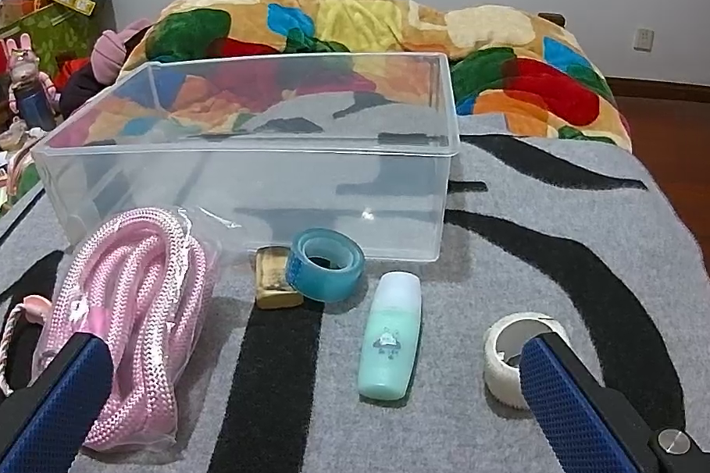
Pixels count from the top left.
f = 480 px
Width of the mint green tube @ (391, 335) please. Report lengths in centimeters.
2.4 centimeters.
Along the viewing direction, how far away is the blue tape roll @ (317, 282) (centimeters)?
23.5 centimeters.
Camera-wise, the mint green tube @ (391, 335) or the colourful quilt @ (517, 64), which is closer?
The mint green tube.
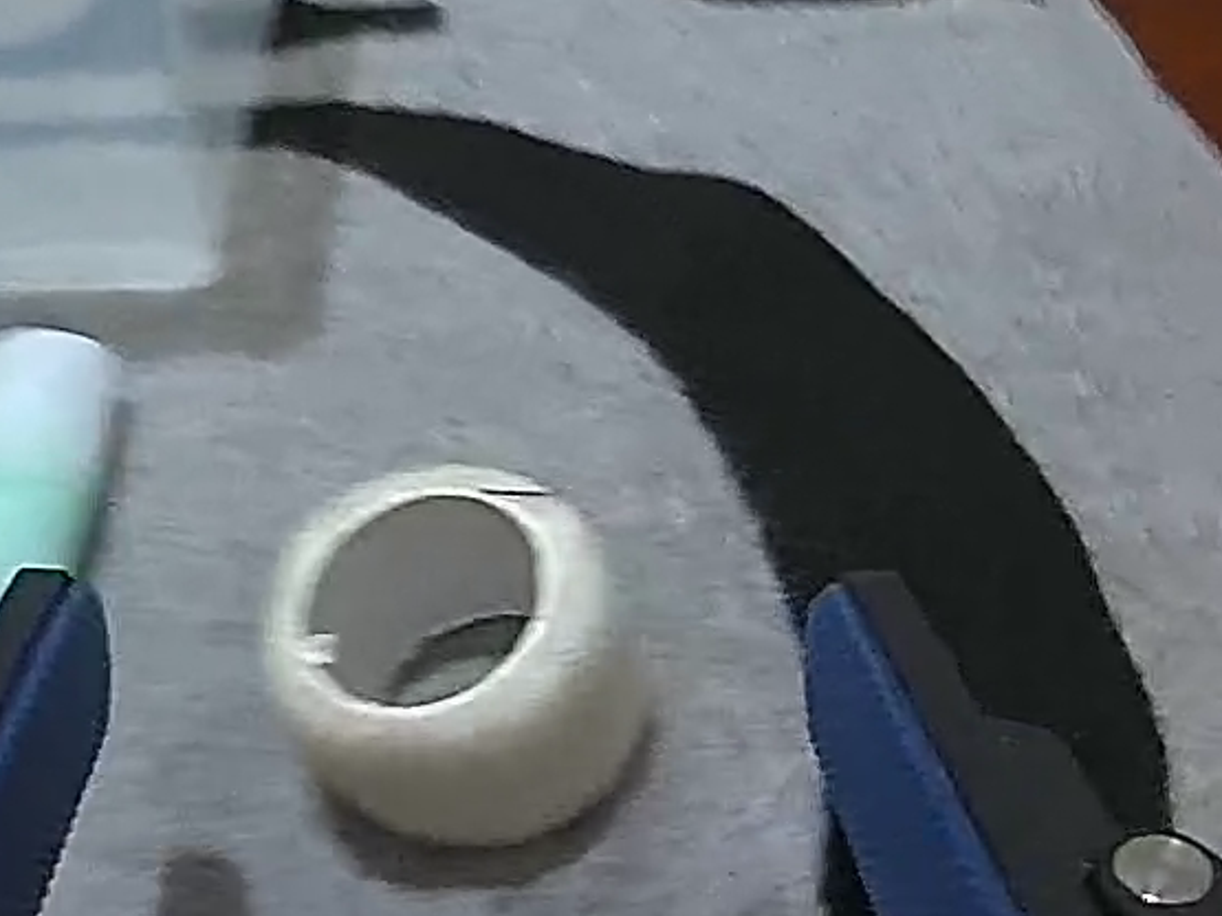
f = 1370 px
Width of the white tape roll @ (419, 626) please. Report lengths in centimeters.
3.5 centimeters.
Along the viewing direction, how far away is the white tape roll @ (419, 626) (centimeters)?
15.0 centimeters.
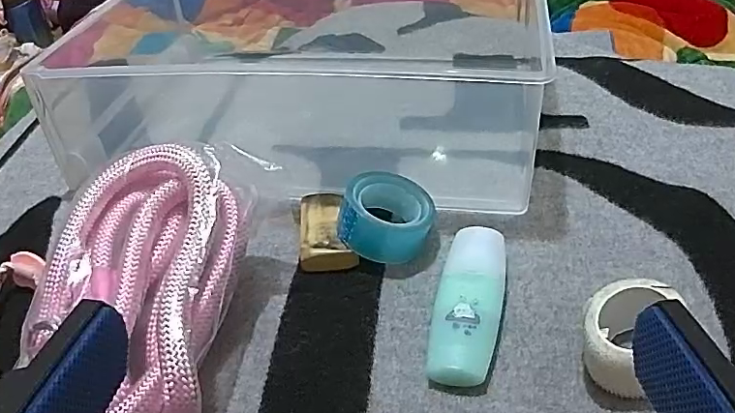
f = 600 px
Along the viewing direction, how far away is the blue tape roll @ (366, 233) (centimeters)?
23.5 centimeters.
